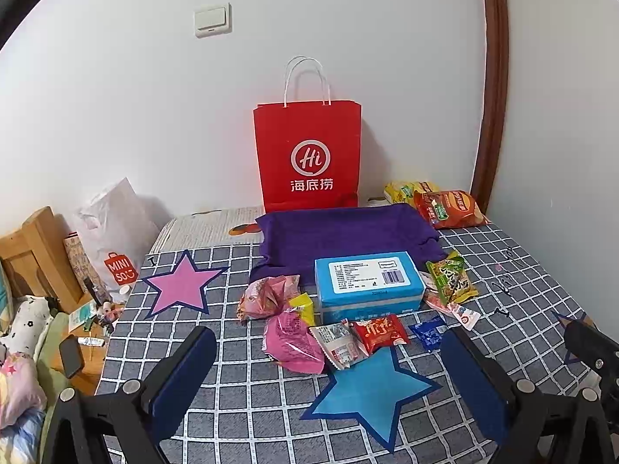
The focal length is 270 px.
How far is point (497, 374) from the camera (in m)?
0.069
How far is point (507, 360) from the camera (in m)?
0.311
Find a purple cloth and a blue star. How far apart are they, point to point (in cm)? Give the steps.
Purple cloth: pixel (347, 233), depth ≈ 58.7 cm
Blue star: pixel (373, 390), depth ≈ 29.7 cm
Difference across the image ≈ 21.2 cm
Depth difference = 58.7 − 29.7 = 29.0 cm
Distance = √(difference across the image² + depth difference²) = √(21.2² + 29.0²) = 35.9 cm
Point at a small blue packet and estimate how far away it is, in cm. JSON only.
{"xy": [430, 333], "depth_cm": 35.3}
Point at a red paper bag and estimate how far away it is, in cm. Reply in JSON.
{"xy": [308, 154], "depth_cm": 54.7}
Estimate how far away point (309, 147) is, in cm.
54.0
